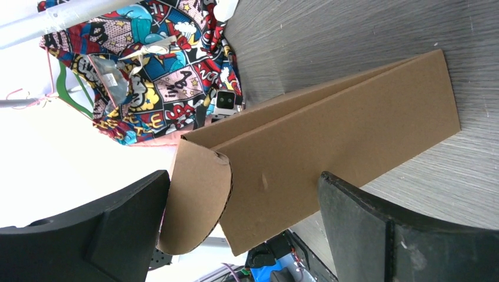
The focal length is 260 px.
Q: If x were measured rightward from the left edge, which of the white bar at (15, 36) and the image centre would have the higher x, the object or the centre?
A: the centre
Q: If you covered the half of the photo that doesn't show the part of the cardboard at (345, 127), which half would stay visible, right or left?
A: right
